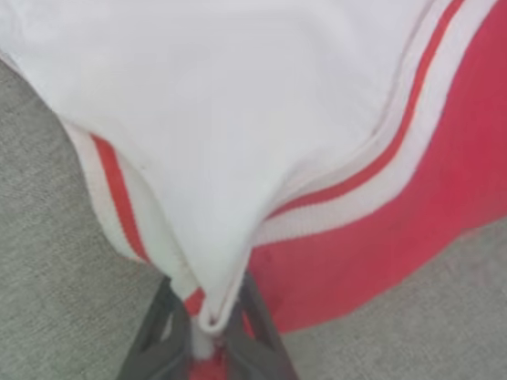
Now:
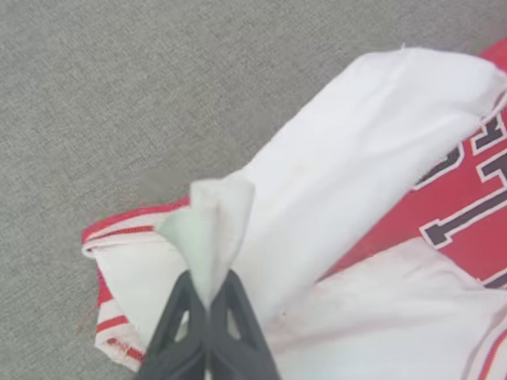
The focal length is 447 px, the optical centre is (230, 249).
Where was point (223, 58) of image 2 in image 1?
out of view
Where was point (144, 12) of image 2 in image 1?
out of view
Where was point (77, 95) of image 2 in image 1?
out of view
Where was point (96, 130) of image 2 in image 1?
out of view
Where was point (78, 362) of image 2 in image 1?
out of view
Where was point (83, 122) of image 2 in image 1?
out of view
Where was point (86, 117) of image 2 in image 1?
out of view
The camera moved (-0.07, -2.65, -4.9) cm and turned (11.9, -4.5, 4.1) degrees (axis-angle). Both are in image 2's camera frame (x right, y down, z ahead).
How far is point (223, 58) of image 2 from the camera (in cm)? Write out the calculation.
Match in image 1: out of view, so can't triangulate
Depth ≈ 25.3 cm
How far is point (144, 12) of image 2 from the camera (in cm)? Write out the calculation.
Match in image 1: out of view, so can't triangulate
Depth ≈ 26.8 cm
